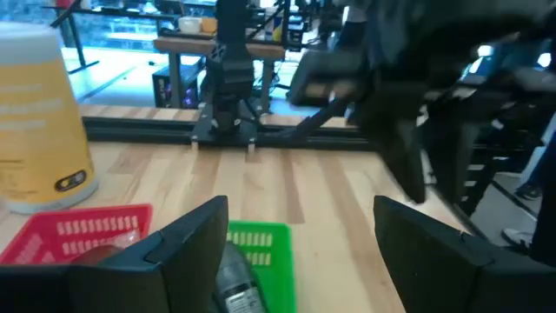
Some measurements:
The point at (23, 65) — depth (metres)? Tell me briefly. Looks like 0.281 m.
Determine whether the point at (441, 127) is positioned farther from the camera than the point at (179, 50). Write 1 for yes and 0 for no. 0
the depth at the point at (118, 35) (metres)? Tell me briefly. Maybe 3.802 m.
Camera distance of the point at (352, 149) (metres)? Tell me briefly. The point at (352, 149) sits about 0.582 m away.
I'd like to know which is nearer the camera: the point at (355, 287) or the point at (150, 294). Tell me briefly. Closer: the point at (150, 294)
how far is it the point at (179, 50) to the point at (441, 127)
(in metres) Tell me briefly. 1.748 m or so.
